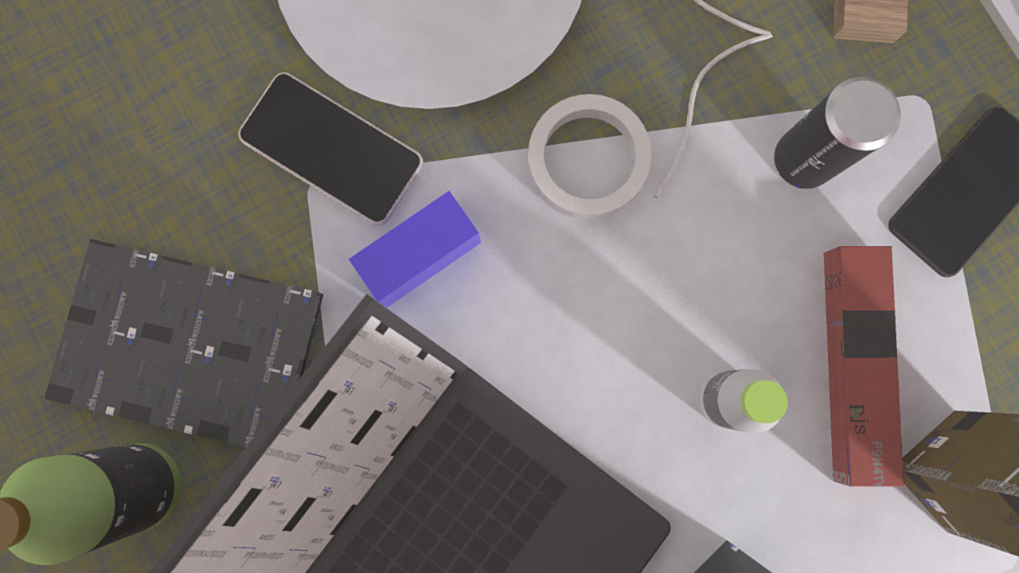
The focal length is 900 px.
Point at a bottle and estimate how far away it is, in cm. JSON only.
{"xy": [743, 400], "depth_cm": 63.3}
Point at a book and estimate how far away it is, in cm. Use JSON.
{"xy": [181, 344], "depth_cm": 73.6}
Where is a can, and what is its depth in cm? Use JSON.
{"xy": [837, 133], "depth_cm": 63.0}
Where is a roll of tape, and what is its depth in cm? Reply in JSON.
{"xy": [604, 113], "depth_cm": 74.8}
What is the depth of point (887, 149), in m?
0.764
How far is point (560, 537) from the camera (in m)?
0.717
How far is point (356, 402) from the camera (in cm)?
61.0
